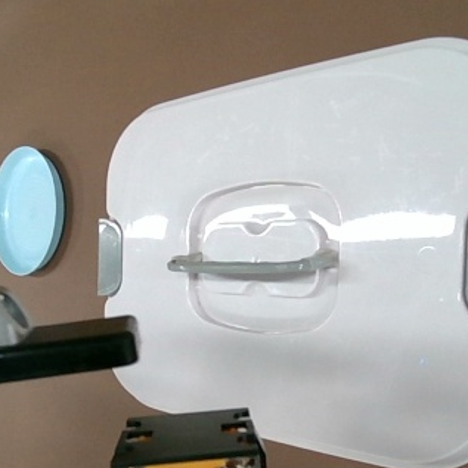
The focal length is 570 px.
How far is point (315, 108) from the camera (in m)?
0.348
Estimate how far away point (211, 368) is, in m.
0.403
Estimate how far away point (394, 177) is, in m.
0.315
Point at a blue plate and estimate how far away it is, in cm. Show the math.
Position in the image: (27, 204)
Edge pixels: (27, 146), (27, 273)
Size in the image = 273 - 146 = 127 px
Actual size ~ 18.0 cm
Distance from the camera = focal length * actual size / size in the image = 570 * 18.0 / 127 = 80.8 cm
